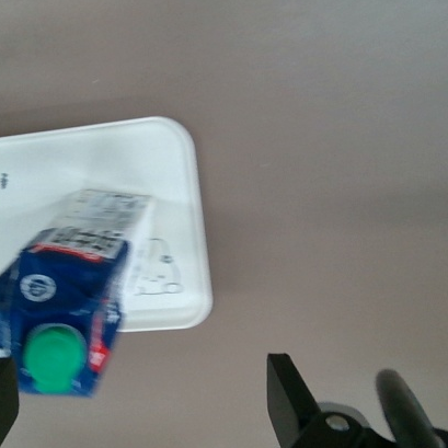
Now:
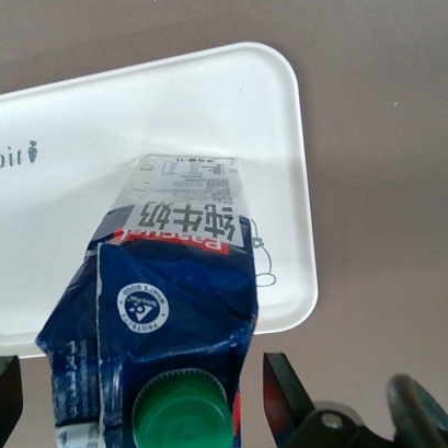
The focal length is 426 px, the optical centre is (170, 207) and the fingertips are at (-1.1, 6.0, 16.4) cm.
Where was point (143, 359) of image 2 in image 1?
[34, 315]
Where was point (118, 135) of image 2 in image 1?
[68, 174]
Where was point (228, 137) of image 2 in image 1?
[145, 181]
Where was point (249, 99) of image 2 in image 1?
[160, 155]
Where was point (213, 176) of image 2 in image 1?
[124, 210]
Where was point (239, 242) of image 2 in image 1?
[111, 256]
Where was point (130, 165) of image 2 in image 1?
[72, 197]
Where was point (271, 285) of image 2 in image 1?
[178, 292]
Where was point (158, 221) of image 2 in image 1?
[66, 240]
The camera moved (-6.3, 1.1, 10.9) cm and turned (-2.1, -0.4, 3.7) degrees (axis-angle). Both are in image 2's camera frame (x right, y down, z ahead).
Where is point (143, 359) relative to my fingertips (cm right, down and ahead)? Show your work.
Match in image 1: (34, 315)
Lens distortion: small
Corrected for the turn = (34, 315) rotated by (2.1, 0.4, -3.7) degrees = (45, 307)
Disparity in x = 45 − 143 = -98 px
Pixels from centre = 45 − 170 = -125 px
Depth = (focal length × move right − pixels from centre × move ahead) ÷ disparity = (426 × (-6.3) − (-125) × 10.9) ÷ (-98) = (-2683.8 − (-1362.5)) ÷ (-98) = -1321.3 ÷ (-98) = 13.5 cm
Right of the camera = (x − centre x) × depth ÷ focal length = (143 − 170) × 13.5 ÷ 426 = -0.9 cm
Down from the camera = (y − centre y) × depth ÷ focal length = (359 − 207) × 13.5 ÷ 426 = 4.8 cm
From the fingertips = (right, down, depth) − fingertips = (-0.9, 4.8, 13.5) − (-1.1, 6.0, 16.4) = (0.2, -1.2, -2.9) cm
Between the fingers? maybe
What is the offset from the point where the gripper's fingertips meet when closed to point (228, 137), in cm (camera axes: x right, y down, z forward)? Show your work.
Match in image 1: (145, 181)
Lens distortion: small
Corrected for the turn = (145, 181) rotated by (2.1, 0.4, -3.7) degrees = (146, 167)
Disparity in x = 146 − 228 = -82 px
Pixels from centre = 146 − 170 = -24 px
Depth = (focal length × move right − pixels from centre × move ahead) ÷ disparity = (426 × (-6.3) − (-24) × 10.9) ÷ (-82) = (-2683.8 − (-261.6)) ÷ (-82) = -2422.2 ÷ (-82) = 29.5 cm
Right of the camera = (x − centre x) × depth ÷ focal length = (228 − 170) × 29.5 ÷ 426 = 4.0 cm
Down from the camera = (y − centre y) × depth ÷ focal length = (137 − 207) × 29.5 ÷ 426 = -4.8 cm
From the fingertips = (right, down, depth) − fingertips = (4.0, -4.8, 29.5) − (-1.1, 6.0, 16.4) = (5.1, -10.8, 13.1) cm
Between the fingers? no
